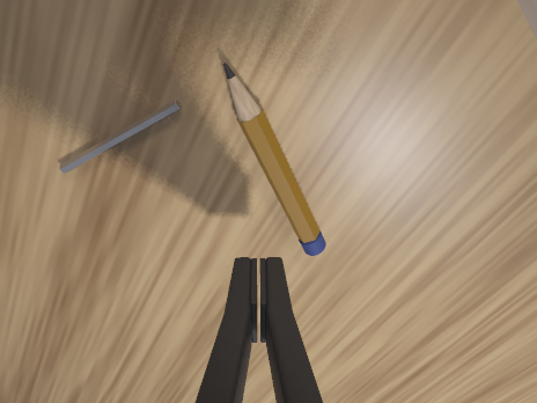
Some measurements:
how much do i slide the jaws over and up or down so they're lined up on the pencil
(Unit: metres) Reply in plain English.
That's 0.006 m right and 0.035 m up.
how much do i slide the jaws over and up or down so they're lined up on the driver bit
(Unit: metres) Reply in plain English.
That's 0.047 m left and 0.043 m up.
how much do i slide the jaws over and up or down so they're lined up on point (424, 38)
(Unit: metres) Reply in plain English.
That's 0.051 m right and 0.077 m up.
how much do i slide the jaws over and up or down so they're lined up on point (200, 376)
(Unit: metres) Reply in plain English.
That's 0.034 m left and 0.118 m down.
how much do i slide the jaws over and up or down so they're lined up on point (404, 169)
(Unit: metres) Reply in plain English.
That's 0.055 m right and 0.028 m up.
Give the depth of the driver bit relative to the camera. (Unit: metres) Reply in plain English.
Maybe 0.133 m.
